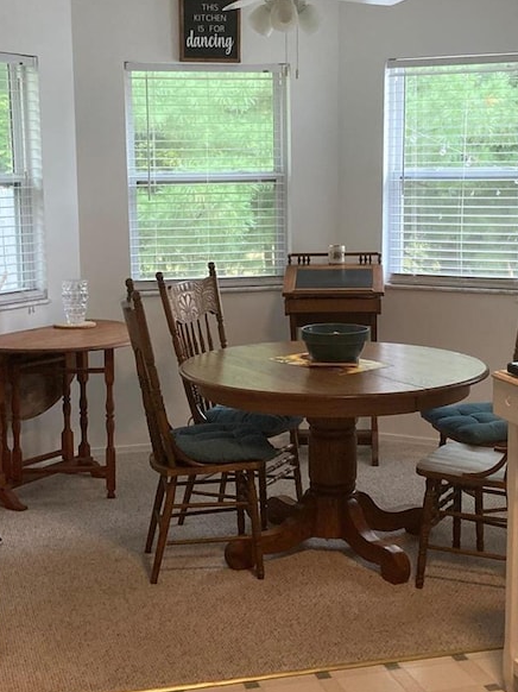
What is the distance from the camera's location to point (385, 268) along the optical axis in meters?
5.65

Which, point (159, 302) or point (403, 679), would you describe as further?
point (159, 302)

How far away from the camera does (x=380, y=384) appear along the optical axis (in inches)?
137

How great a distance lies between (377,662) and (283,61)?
3399 mm

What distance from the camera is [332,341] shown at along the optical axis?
379cm

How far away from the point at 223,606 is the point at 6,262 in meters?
2.29

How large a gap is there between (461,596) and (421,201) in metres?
2.60

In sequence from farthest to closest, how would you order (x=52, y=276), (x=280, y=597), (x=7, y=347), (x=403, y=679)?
(x=52, y=276) > (x=7, y=347) > (x=280, y=597) > (x=403, y=679)

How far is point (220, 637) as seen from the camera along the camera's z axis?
3.22 meters

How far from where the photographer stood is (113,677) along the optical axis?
2972mm

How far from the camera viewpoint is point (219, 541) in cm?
365

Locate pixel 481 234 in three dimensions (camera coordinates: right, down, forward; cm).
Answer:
(114, -57, 543)

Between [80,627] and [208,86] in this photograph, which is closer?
[80,627]

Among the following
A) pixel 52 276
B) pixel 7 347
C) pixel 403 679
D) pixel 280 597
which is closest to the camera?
pixel 403 679

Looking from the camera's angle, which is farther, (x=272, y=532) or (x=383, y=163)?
(x=383, y=163)

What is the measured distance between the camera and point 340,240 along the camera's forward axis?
5.70 metres

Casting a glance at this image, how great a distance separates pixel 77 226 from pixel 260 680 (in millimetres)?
2974

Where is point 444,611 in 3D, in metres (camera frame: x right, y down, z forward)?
(0.59, 0.85, 3.38)

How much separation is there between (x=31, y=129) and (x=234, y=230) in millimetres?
1177

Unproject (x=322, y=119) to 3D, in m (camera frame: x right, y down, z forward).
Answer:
(0.34, -1.19, 5.59)

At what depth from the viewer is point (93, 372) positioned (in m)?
4.74

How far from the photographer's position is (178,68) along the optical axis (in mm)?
5370

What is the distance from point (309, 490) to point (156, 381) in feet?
2.58
